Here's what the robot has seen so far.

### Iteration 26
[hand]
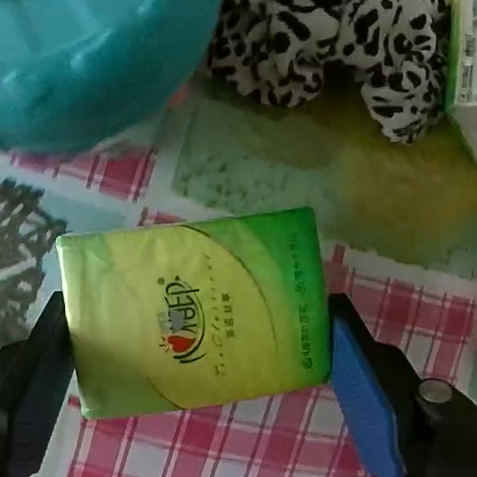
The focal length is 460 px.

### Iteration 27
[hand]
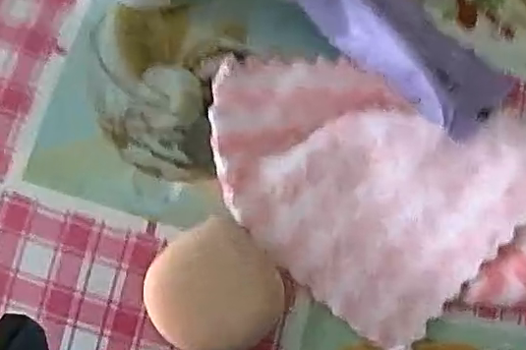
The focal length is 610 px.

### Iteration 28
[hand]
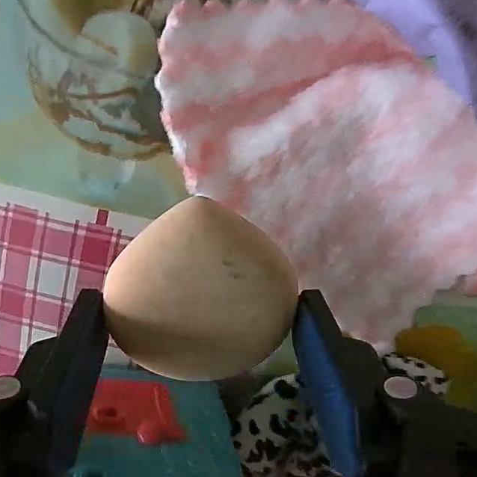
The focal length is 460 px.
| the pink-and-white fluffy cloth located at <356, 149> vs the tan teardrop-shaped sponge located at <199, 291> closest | The tan teardrop-shaped sponge. |
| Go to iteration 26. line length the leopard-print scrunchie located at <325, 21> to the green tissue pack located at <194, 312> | 7.5 cm. |
